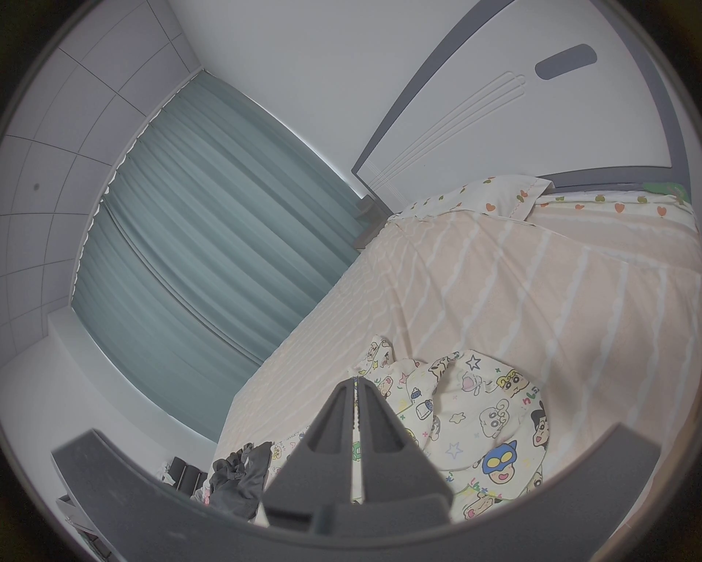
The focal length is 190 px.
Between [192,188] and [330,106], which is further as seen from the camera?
[192,188]

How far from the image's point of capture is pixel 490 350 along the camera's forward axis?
0.246 meters

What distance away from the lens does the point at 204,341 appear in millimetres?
1468

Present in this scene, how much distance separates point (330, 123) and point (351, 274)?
919 mm

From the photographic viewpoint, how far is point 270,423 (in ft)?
2.016

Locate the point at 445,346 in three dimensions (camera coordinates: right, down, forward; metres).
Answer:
(0.185, 0.127, 0.331)

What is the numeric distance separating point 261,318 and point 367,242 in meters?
1.138

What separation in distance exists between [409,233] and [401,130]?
43.4 cm

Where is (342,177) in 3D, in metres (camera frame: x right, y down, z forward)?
(-0.069, -0.877, 1.483)

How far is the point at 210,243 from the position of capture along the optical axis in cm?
136.8

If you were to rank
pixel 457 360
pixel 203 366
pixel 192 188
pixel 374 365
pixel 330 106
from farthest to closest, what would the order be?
pixel 203 366
pixel 192 188
pixel 330 106
pixel 374 365
pixel 457 360

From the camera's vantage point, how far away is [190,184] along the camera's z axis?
1.216 metres

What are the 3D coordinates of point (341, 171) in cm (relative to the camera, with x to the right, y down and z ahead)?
(-7.2, -88.1, 140.3)

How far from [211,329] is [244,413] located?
0.935 meters

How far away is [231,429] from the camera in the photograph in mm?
863

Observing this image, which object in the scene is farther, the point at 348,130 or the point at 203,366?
the point at 203,366

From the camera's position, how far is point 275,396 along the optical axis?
77.0cm

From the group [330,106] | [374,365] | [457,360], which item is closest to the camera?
[457,360]

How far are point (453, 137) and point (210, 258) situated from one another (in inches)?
71.01

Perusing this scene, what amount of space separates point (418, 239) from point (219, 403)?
243.7 centimetres

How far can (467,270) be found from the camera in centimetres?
34.8

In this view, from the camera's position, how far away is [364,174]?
114.1 cm

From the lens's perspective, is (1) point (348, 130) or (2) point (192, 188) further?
(2) point (192, 188)
